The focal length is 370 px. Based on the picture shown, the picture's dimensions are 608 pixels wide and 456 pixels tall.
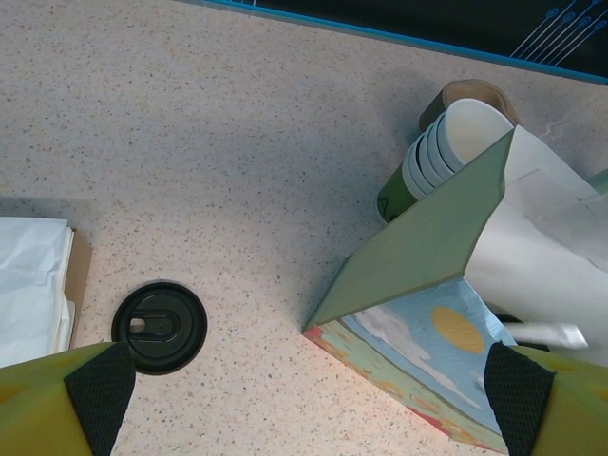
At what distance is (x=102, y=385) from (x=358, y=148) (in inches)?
18.75

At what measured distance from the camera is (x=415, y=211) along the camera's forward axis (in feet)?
0.968

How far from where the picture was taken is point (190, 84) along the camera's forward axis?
0.483 m

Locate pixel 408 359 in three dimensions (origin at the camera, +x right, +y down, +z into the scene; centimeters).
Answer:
(7.4, 9.4, 26.2)

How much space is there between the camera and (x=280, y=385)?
1.244ft

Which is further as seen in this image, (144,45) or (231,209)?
(144,45)

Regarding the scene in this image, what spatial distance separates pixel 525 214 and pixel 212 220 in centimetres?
30.9

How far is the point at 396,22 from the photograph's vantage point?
2.068 feet

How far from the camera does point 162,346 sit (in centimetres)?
35.3

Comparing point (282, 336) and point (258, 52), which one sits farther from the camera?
point (258, 52)

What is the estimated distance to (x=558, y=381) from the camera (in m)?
0.069

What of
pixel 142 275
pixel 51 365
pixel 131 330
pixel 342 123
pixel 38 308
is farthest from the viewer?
pixel 342 123

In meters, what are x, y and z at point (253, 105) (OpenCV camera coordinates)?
(-0.068, -0.163, 0.496)

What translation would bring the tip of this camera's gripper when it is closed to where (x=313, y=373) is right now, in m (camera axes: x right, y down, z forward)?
(0.008, 0.121, 0.299)

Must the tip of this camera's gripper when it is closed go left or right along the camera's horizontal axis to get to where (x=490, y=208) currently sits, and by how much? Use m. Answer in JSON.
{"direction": "right", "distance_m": 0.092}

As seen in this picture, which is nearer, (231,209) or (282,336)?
(282,336)

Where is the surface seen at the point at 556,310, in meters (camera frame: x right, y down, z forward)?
(0.222, 0.073, 0.322)

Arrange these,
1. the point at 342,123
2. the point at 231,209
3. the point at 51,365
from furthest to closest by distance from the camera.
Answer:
the point at 342,123 > the point at 231,209 > the point at 51,365

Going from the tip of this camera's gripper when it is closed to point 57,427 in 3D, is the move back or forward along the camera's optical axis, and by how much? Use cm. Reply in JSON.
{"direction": "back", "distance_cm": 2.6}

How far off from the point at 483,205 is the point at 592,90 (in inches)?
30.48

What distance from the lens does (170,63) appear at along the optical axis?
1.595 ft

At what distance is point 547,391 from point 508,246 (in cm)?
25.6

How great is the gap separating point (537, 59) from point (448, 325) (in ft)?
2.510

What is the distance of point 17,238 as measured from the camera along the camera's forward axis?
0.308 metres

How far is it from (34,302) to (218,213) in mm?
194

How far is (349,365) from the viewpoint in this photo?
0.393 m

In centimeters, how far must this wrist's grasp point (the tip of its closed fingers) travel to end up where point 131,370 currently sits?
4.5
